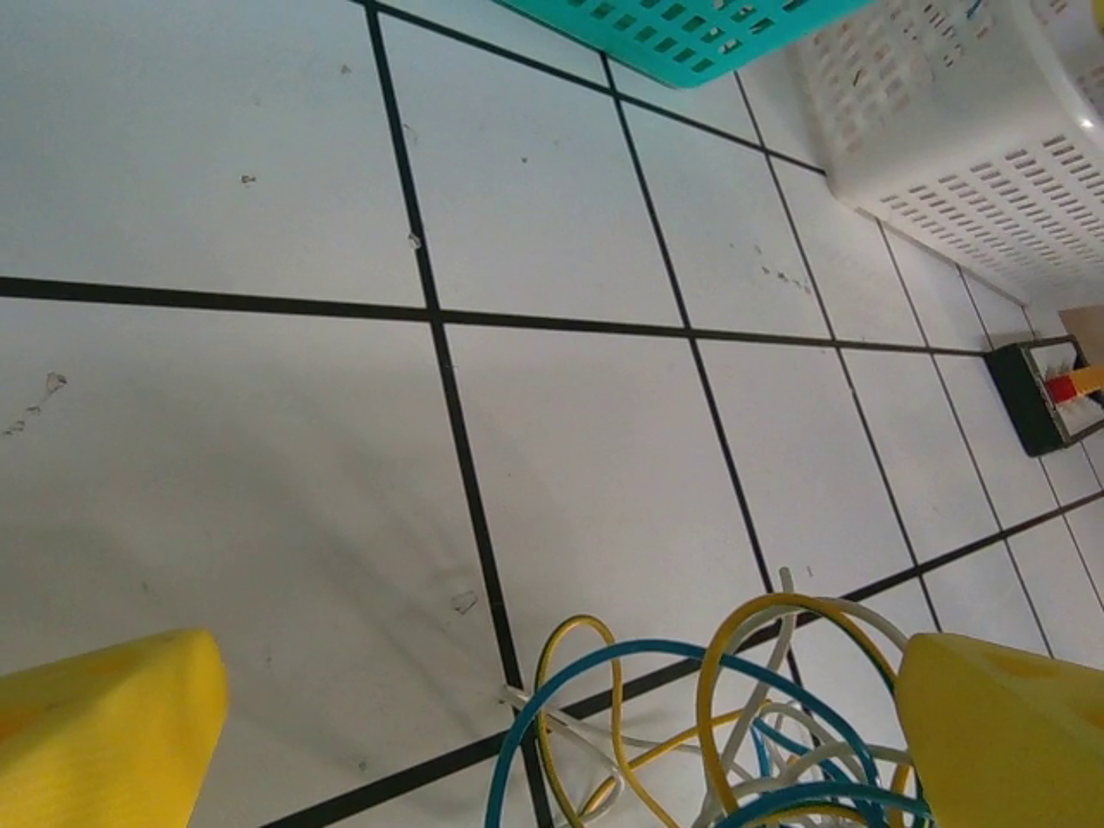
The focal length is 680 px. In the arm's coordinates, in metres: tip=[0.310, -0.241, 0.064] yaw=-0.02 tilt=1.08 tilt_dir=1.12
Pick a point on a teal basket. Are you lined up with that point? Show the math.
Teal basket: pixel (680, 42)
Where the gripper would land if lowered straight down: (384, 693)
Error right in the image ~ 0.076 m
Error up in the image ~ 0.226 m
Image right, in the arm's axes = (cos(yaw), sin(yaw)) = (cos(-0.02), sin(-0.02)) = (1.000, -0.020)
Image up, in the arm's axes = (-sin(yaw), cos(yaw)) = (0.020, 1.000)
Move = error right * image right + error up * image up = 0.076 * (1.000, -0.020) + 0.226 * (0.020, 1.000) = (0.081, 0.224) m
Target = tip + move = (0.310, -0.241) + (0.081, 0.224) = (0.391, -0.017) m
Length of the move = sqrt(0.081**2 + 0.224**2) = 0.238 m
Lined up (within 0.02 m)? 0.238 >= 0.02, so no
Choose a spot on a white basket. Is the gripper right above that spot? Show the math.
White basket: pixel (956, 107)
Where the gripper would land if lowered straight down: (384, 693)
Error right in the image ~ 0.197 m
Error up in the image ~ 0.237 m
Image right, in the arm's axes = (cos(yaw), sin(yaw)) = (cos(-0.02), sin(-0.02)) = (1.000, -0.020)
Image up, in the arm's axes = (-sin(yaw), cos(yaw)) = (0.020, 1.000)
Move = error right * image right + error up * image up = 0.197 * (1.000, -0.020) + 0.237 * (0.020, 1.000) = (0.202, 0.233) m
Target = tip + move = (0.310, -0.241) + (0.202, 0.233) = (0.512, -0.008) m
Length of the move = sqrt(0.202**2 + 0.233**2) = 0.308 m
Lined up (within 0.02 m)? 0.308 >= 0.02, so no
